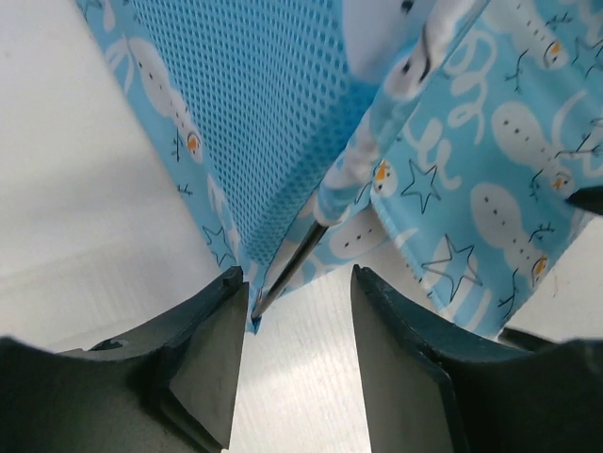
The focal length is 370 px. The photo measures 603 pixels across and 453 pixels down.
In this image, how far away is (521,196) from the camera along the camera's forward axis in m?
0.19

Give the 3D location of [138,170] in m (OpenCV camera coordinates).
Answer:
(-0.087, -0.038, 0.201)

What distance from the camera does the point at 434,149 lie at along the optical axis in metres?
0.18

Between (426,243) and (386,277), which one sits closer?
(426,243)

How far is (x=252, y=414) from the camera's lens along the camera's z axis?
8.55 inches

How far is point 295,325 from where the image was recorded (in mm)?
220

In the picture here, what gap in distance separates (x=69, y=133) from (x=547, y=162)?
0.26 m

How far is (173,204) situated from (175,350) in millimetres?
149

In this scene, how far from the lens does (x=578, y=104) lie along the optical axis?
205 millimetres

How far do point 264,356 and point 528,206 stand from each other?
0.17 meters

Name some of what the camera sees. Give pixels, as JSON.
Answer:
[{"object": "black pole", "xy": [292, 270]}]

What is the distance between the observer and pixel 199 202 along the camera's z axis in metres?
0.19

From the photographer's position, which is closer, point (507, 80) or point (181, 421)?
point (181, 421)

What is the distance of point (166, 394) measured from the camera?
63 mm

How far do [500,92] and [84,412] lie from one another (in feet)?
0.78

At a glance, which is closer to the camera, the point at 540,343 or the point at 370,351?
the point at 370,351

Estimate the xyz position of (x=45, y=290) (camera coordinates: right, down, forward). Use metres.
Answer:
(-0.131, 0.026, 0.191)

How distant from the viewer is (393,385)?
3.34 inches
